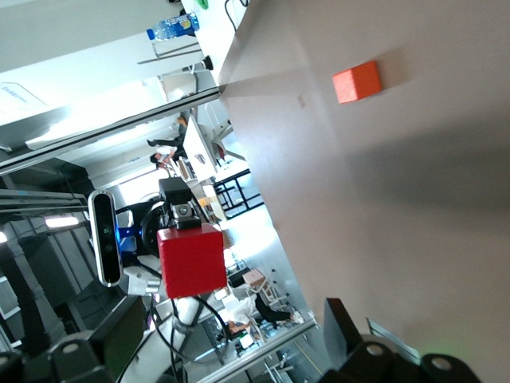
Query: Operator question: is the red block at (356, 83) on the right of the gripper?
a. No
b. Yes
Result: b
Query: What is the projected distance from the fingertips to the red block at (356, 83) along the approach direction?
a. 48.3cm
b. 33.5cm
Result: b
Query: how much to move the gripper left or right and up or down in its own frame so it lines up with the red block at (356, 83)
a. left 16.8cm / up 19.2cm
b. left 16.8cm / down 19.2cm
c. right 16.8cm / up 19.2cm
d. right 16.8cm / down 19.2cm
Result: c
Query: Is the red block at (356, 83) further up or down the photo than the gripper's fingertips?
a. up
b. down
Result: a
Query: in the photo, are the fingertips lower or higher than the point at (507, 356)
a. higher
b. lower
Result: a
